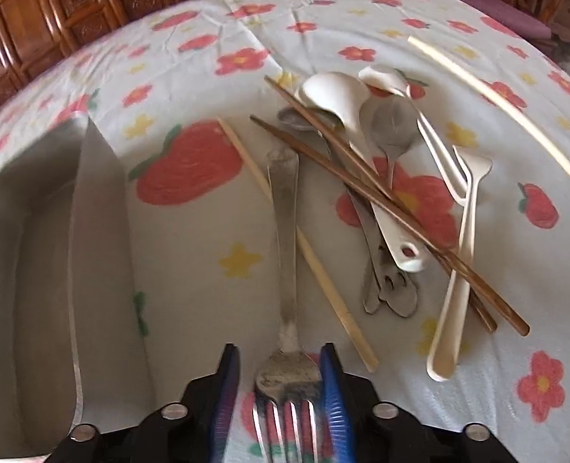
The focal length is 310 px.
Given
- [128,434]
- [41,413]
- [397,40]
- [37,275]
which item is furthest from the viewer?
[397,40]

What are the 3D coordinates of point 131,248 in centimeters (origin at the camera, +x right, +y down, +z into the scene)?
(-9.1, 0.8, 16.9)

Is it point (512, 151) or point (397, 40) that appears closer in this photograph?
point (512, 151)

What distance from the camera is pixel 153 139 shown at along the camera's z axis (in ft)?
0.725

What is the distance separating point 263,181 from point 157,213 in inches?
2.65

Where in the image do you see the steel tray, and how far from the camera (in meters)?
(28, 285), 0.168 meters

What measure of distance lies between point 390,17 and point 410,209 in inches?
12.23

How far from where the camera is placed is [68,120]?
0.561ft

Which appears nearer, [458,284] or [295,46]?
[458,284]

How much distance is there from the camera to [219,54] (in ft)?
0.938

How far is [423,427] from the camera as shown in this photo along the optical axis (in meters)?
0.063

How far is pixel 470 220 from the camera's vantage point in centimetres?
13.8

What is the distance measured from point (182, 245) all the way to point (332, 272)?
8.3cm

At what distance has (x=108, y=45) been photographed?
1.354 feet

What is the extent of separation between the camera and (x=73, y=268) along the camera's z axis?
0.336 feet

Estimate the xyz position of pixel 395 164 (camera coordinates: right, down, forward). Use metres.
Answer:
(0.066, -0.042, 0.177)

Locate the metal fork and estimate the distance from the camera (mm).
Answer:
(288,254), 151 mm

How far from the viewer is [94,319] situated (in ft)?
0.342

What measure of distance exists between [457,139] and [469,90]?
0.268 feet
